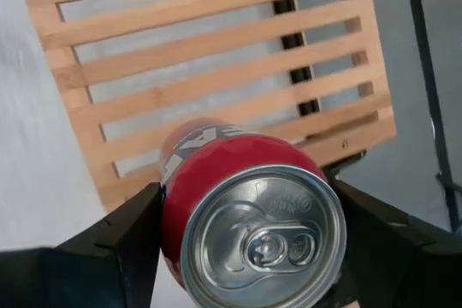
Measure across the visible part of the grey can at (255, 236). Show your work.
Real size ≈ 5.0 cm
Opposite edges: (183, 236), (346, 236)
Size in the image = 346 - 183 = 163 px
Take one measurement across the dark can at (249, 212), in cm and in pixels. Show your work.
Real size ≈ 5.6 cm
Opposite edges: (164, 212), (342, 213)
Size in the image = √((342 - 164)² + (213 - 212)²) = 178 px
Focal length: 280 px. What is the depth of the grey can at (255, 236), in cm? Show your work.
Distance = focal length × real size / size in the image = 280 × 5.0 / 163 = 8.6 cm
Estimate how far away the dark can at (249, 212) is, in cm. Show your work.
Distance = focal length × real size / size in the image = 280 × 5.6 / 178 = 8.8 cm
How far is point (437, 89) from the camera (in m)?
1.374
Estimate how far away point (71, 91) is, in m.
0.185
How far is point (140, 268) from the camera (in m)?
0.073
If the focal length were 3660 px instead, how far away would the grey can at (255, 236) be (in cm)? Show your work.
Distance = focal length × real size / size in the image = 3660 × 5.0 / 163 = 112.3 cm
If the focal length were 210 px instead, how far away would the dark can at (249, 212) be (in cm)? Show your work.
Distance = focal length × real size / size in the image = 210 × 5.6 / 178 = 6.6 cm
